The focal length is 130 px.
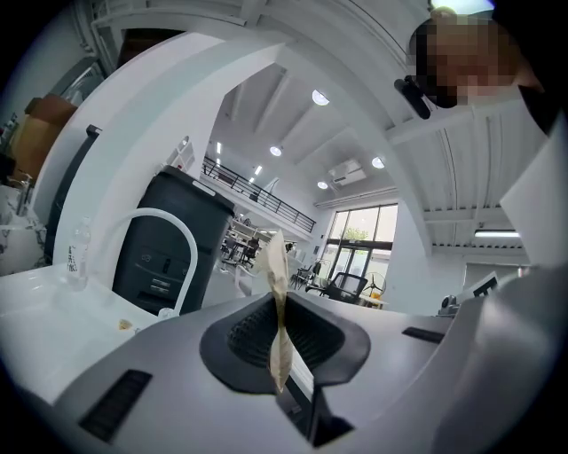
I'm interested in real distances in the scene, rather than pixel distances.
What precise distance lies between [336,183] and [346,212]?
1.57 m

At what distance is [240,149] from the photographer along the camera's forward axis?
5.43 meters

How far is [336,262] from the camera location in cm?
592.5

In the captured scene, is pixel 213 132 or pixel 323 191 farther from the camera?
pixel 323 191

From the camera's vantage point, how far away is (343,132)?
3.94m

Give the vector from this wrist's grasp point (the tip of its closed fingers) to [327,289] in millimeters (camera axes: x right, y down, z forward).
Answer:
(641, 823, 1593)

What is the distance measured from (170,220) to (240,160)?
6.43 meters

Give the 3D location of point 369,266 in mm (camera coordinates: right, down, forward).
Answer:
(3433, 1555, 4539)

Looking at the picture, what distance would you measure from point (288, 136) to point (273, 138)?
0.81 m

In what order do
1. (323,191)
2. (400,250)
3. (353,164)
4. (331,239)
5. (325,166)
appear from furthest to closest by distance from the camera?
(323,191) → (331,239) → (325,166) → (353,164) → (400,250)

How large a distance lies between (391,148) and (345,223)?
18.451 ft

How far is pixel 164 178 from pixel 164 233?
279 mm

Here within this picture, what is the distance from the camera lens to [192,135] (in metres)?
1.63

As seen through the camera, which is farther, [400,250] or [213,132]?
[213,132]

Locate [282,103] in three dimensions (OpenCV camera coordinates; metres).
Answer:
(0.056, -4.471, 3.830)

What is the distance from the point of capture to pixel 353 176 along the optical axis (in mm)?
5257

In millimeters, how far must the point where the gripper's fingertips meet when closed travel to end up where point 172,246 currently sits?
729

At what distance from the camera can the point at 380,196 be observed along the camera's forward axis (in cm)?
478.5

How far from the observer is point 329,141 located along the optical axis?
4470 millimetres

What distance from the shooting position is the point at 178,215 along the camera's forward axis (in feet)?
1.92

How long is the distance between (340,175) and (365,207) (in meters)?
2.02

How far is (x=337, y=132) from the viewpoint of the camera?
4079mm

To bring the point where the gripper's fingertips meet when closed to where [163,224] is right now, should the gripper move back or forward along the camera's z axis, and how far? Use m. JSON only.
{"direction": "forward", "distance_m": 0.431}

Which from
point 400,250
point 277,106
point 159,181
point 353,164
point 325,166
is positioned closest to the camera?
point 159,181

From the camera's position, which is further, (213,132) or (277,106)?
(213,132)

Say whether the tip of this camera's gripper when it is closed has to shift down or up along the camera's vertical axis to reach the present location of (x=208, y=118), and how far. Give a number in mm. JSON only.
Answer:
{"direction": "up", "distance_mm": 2070}

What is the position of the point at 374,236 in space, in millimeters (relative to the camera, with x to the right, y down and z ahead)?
(3799, 398, 4777)
